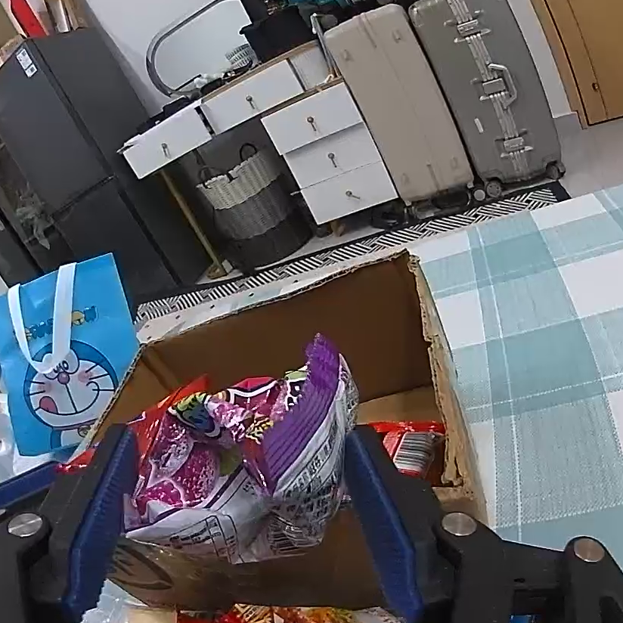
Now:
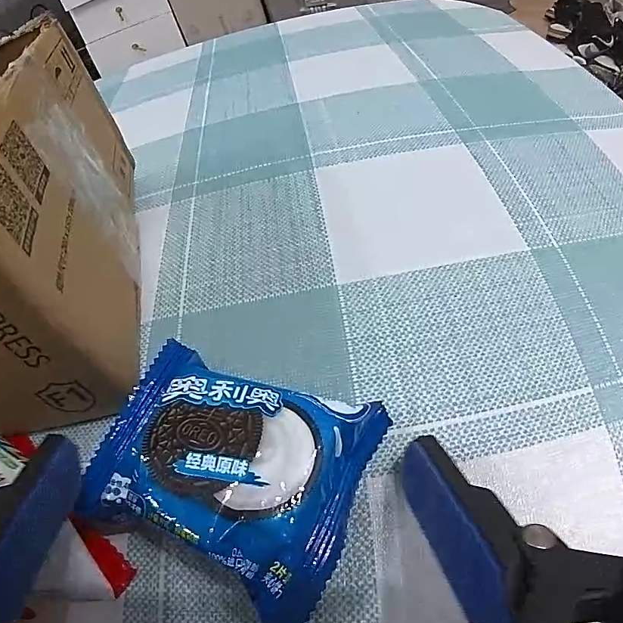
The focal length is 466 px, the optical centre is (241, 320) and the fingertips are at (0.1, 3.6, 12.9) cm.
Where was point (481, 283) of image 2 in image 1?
out of view
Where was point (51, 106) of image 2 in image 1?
[446, 354]
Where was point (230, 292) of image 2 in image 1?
[556, 506]
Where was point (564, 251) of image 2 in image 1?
out of view
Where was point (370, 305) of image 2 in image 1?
out of view
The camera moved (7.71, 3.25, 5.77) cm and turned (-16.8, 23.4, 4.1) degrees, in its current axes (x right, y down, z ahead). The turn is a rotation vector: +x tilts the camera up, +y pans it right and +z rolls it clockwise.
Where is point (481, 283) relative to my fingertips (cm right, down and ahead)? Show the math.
Same point in image 1: out of view, so can't triangulate
Depth by eye ≈ 15.0 cm
Right of the camera ≈ 8.6 cm
Down from the camera ≈ -1.3 cm
From the fingertips = (right, down, depth) − fingertips = (8.6, -1.3, 15.0) − (0.1, 3.6, 12.9) = (8.5, -4.9, 2.1) cm
Would the fingertips close on that exact spot? no
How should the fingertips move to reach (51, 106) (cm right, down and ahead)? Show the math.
Same point in image 1: (446, 354)
Lens distortion: too large to triangulate
Depth by eye ≈ 14.7 cm
Right of the camera ≈ -7.0 cm
Down from the camera ≈ -7.8 cm
From the fingertips = (right, down, depth) − fingertips = (-7.0, -7.8, 14.7) − (0.1, 3.6, 12.9) = (-7.1, -11.4, 1.8) cm
Would the fingertips close on that exact spot? no
